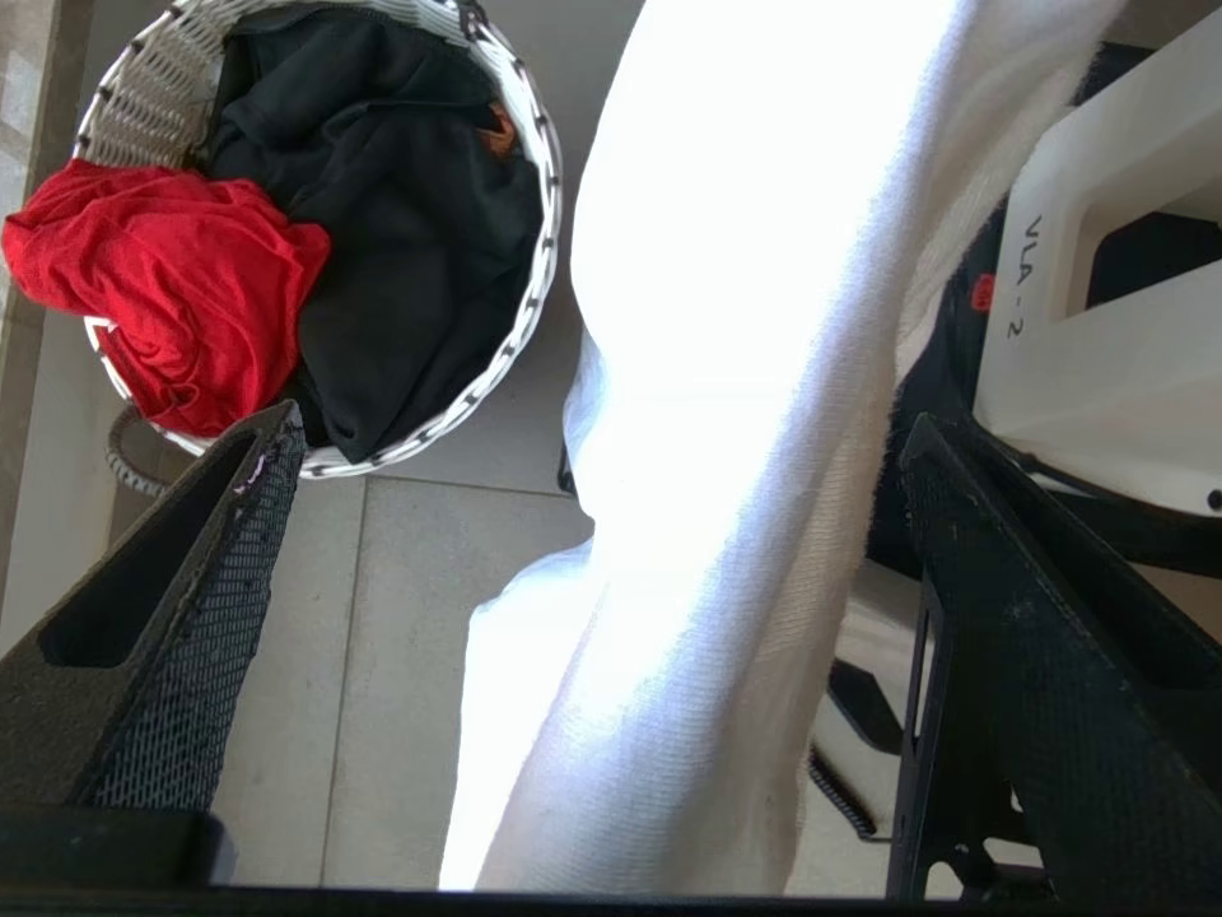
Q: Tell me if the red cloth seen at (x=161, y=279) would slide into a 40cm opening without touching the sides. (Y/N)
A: Y
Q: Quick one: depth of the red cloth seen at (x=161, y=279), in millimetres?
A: 577mm
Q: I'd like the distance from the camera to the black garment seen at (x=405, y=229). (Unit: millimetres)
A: 631mm
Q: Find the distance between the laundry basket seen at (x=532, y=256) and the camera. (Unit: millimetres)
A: 624mm
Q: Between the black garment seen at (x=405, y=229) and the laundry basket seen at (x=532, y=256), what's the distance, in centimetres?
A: 10.0cm
